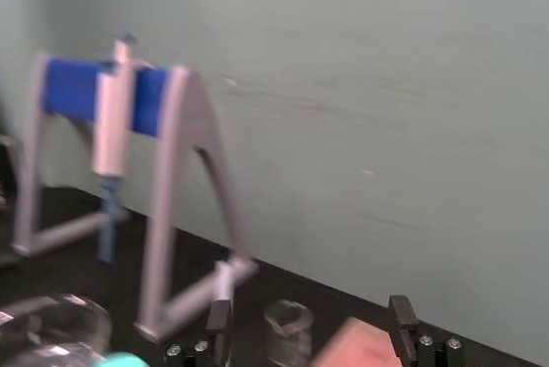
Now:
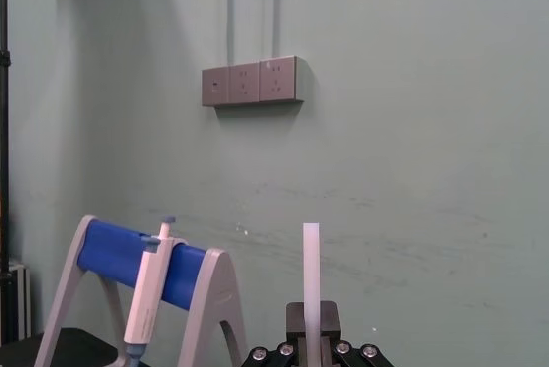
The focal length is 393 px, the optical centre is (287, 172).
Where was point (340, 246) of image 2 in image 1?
[330, 88]
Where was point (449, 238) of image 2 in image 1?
[449, 67]
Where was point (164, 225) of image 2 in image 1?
[122, 44]
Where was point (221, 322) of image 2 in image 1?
[199, 151]
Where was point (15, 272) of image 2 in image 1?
[5, 147]
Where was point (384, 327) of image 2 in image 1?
[376, 168]
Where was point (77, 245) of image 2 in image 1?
[38, 87]
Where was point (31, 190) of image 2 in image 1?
[1, 62]
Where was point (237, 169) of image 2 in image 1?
[216, 12]
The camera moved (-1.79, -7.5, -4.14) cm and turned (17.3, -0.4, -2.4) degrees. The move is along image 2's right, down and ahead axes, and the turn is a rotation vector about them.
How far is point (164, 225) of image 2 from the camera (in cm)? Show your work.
Same point in image 1: (122, 44)
Lens distortion: small
Corrected for the turn = (122, 44) rotated by (-17.3, 0.4, 2.4) degrees = (136, 161)
Parallax in y = 161 - 225 = -64 px
Pixels from centre = 161 - 172 = -11 px
Depth = (focal length · move down - pixels from centre · move ahead) / parallax = (393 · (-7.5) - (-11) · (-4.14)) / (-64) = (-2947.5 - 45.54) / (-64) = -2993.04 / (-64) = 46.8 cm
